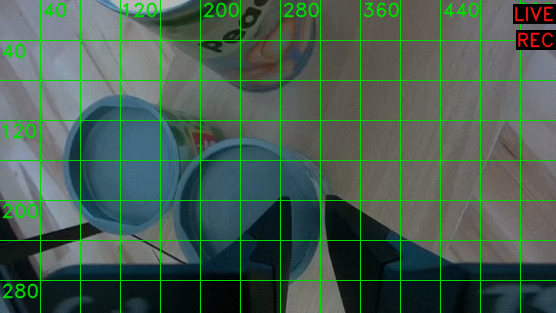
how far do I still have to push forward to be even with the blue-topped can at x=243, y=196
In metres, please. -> ~0.011 metres
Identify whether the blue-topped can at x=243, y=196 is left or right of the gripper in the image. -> left
